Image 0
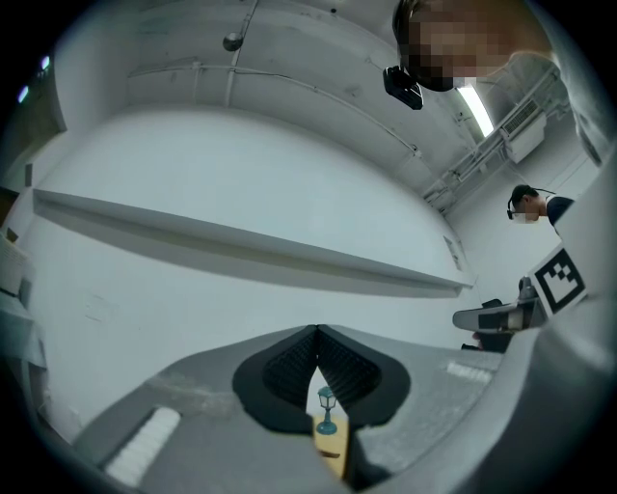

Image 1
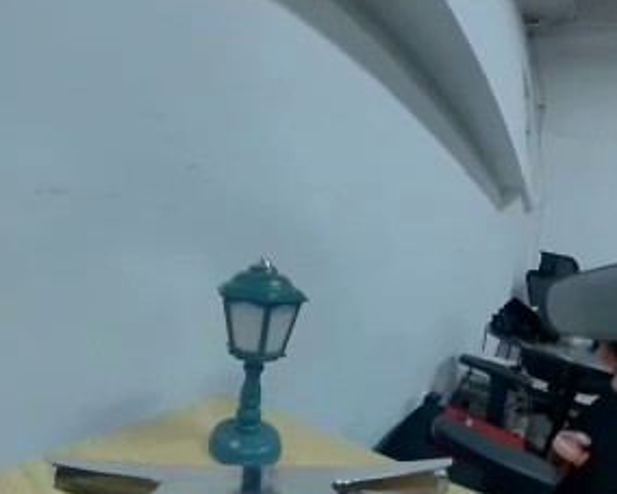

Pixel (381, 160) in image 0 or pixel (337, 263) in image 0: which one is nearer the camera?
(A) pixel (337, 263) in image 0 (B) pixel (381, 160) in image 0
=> (A) pixel (337, 263) in image 0
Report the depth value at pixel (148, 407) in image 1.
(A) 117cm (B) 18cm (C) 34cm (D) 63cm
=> (C) 34cm
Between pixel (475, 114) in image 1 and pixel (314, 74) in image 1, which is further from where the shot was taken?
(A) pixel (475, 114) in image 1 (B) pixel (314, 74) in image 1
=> (A) pixel (475, 114) in image 1
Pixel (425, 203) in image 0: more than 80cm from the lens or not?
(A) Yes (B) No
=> (A) Yes
